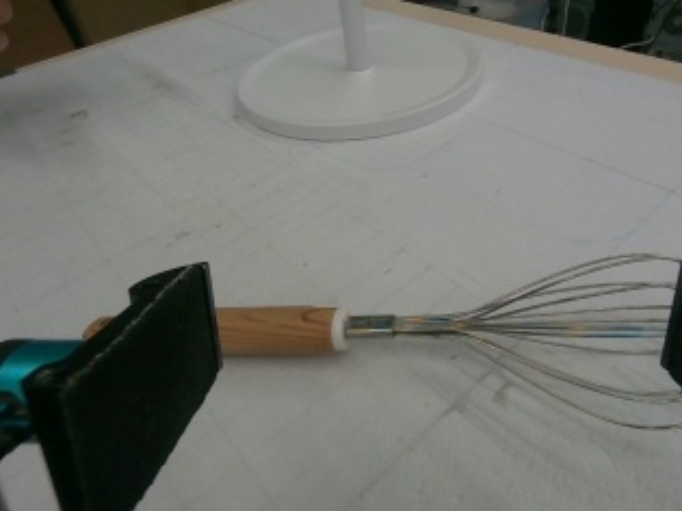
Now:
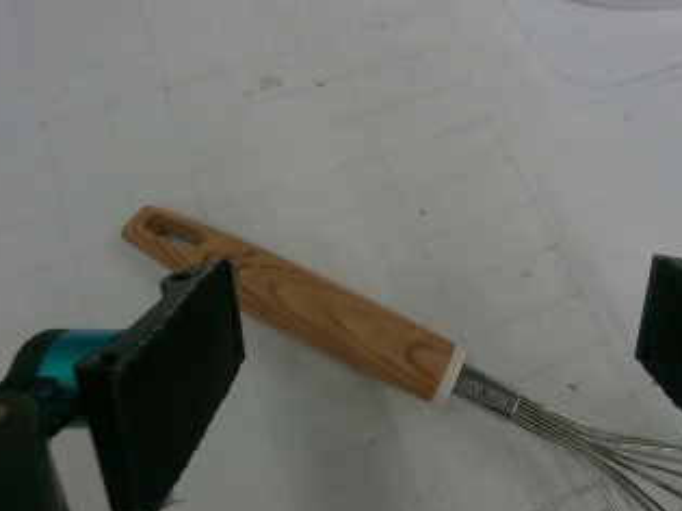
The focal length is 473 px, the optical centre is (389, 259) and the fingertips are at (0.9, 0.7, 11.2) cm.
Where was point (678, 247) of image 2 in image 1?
[486, 222]
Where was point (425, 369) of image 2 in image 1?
[317, 320]
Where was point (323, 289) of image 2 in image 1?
[238, 309]
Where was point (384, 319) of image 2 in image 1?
[283, 308]
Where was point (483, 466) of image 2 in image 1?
[400, 391]
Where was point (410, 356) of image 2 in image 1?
[305, 317]
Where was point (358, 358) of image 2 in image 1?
[269, 336]
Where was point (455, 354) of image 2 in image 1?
[338, 310]
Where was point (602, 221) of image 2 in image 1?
[430, 227]
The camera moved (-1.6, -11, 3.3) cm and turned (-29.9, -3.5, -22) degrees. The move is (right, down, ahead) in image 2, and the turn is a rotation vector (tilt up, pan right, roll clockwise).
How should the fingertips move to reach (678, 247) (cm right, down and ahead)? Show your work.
Same point in image 1: (486, 222)
Lens distortion: small
Without the rotation = (486, 222) rotated by (29.9, 3.5, 22) degrees = (599, -1)
Shift in y = -1 − 247 = -248 px
Pixels from centre = -1 − 259 = -260 px
Depth = (focal length × move down − pixels from centre × move ahead) / shift = (473 × (-11) − (-260) × 3.3) / (-248) = (-5203 − (-858)) / (-248) = -4345 / (-248) = 17.5 cm
Right of the camera = (x − centre x) × depth / focal length = (678 − 389) × 17.5 / 473 = 10.7 cm
Down from the camera = (y − centre y) × depth / focal length = (247 − 259) × 17.5 / 473 = -0.4 cm
From the fingertips = (right, down, depth) − fingertips = (10.7, -0.4, 17.5) − (0.9, 0.7, 11.2) = (9.8, -1.1, 6.3) cm
Between the fingers? no
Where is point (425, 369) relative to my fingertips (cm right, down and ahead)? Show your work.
Same point in image 1: (317, 320)
Lens distortion: small
Without the rotation = (317, 320) rotated by (29.9, 3.5, 22) degrees = (373, 40)
Shift in y = 40 − 369 = -329 px
Pixels from centre = 40 − 259 = -219 px
Depth = (focal length × move down − pixels from centre × move ahead) / shift = (473 × (-11) − (-219) × 3.3) / (-329) = (-5203 − (-722.7)) / (-329) = -4480.3 / (-329) = 13.6 cm
Right of the camera = (x − centre x) × depth / focal length = (425 − 389) × 13.6 / 473 = 1.0 cm
Down from the camera = (y − centre y) × depth / focal length = (369 − 259) × 13.6 / 473 = 3.2 cm
From the fingertips = (right, down, depth) − fingertips = (1.0, 3.2, 13.6) − (0.9, 0.7, 11.2) = (0.1, 2.5, 2.4) cm
Between the fingers? no
